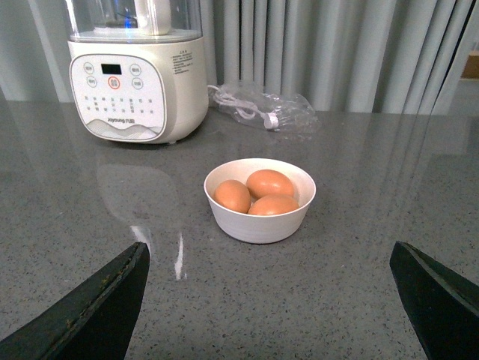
The separation between the fingertips and the egg at (x=270, y=183) measures 0.245 metres.
